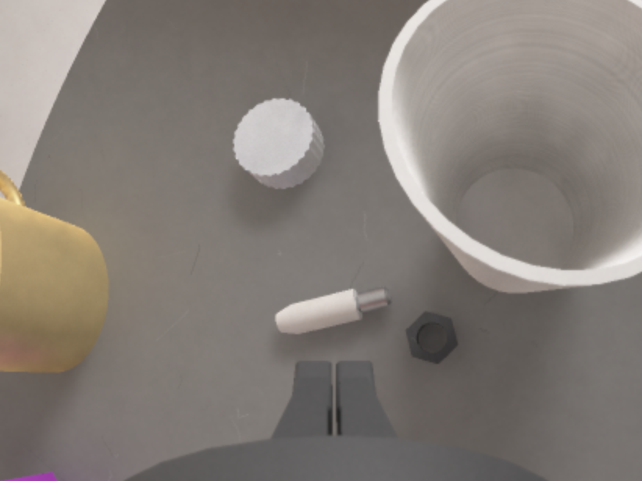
How far from the camera would you say the cap seen at column 278, row 144 is?
=> 22.0 cm
The nut seen at column 416, row 338 is how far from the camera?
=> 19.1 cm
Depth check: which is nearer the camera, the spot at column 345, row 21 or the plug seen at column 331, row 309?
=> The plug seen at column 331, row 309
